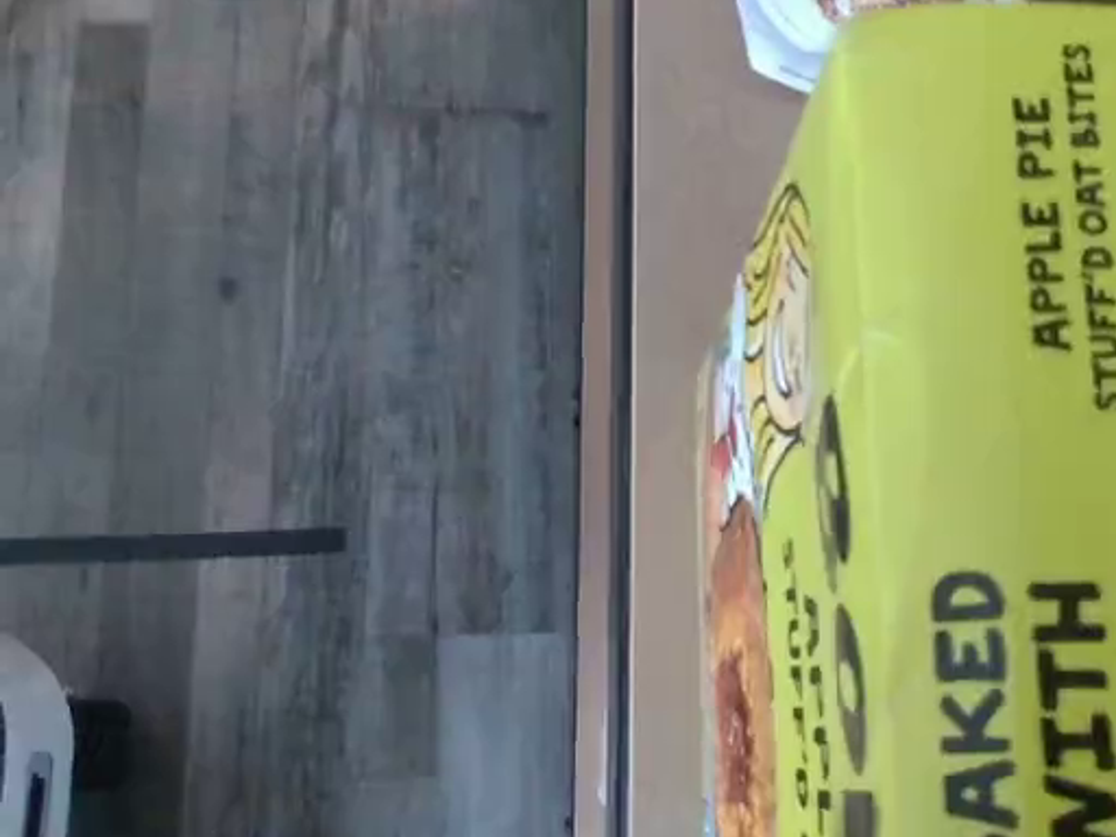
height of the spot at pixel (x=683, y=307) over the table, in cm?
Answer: 0.0
